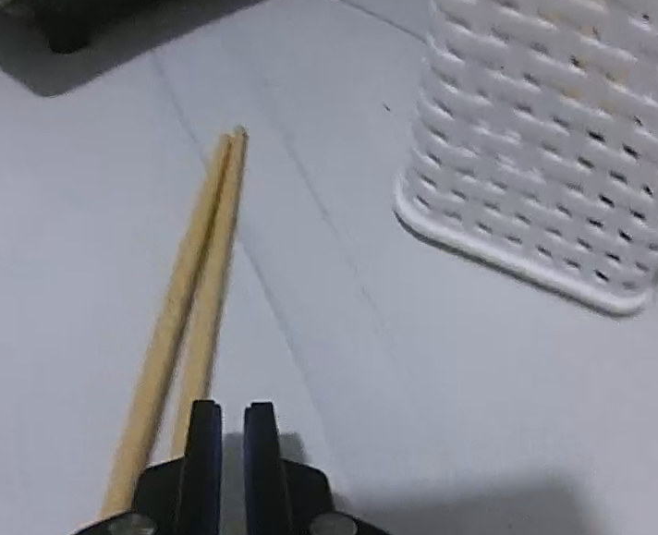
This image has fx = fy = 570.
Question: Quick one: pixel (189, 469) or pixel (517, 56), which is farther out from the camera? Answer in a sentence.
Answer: That would be pixel (517, 56).

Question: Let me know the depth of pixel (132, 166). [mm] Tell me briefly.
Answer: Roughly 209 mm.

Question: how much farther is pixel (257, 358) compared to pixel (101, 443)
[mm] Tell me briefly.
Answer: Roughly 22 mm.

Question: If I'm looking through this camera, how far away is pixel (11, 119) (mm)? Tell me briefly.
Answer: 227 mm or so.

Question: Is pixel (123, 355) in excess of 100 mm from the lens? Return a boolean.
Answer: true

